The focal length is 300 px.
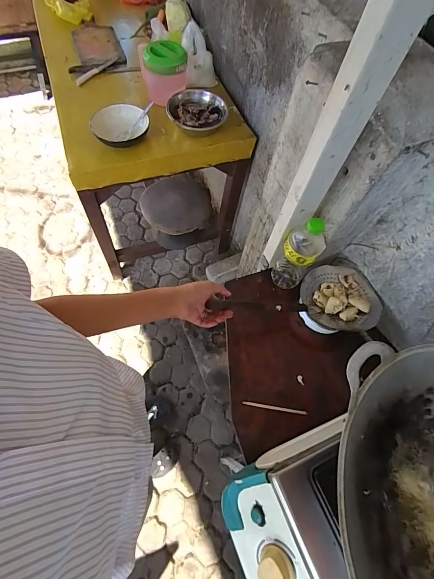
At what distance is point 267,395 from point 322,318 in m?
0.213

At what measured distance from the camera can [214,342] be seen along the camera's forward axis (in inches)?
54.93

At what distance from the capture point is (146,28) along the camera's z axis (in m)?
1.091

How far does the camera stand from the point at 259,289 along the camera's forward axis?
80.0 centimetres

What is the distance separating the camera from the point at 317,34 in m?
0.613

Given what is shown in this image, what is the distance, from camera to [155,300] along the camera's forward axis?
1.596 ft

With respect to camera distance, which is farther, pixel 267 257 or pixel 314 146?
pixel 267 257

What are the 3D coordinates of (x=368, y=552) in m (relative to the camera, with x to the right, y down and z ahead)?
(0.171, 0.299, 0.384)

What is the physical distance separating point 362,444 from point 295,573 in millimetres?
228

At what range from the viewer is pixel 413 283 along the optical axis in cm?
62.9

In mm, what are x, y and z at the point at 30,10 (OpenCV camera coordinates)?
(-1025, -1531, 1458)

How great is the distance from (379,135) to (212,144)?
59.5 centimetres

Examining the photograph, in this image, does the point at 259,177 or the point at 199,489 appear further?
the point at 199,489

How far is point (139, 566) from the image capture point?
1.109 m

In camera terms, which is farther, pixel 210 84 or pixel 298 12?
pixel 210 84

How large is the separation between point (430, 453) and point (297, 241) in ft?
1.306

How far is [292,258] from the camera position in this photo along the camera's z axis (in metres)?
0.664

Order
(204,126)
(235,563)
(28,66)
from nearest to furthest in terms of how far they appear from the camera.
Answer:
(204,126) < (235,563) < (28,66)

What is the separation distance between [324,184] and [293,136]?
6.78 inches

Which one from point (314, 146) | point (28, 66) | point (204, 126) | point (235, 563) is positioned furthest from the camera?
point (28, 66)

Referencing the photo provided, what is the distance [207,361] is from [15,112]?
2107mm

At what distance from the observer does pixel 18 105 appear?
1.894 m

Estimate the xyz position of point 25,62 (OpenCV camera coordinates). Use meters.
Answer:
(-1.318, -1.561, 1.855)
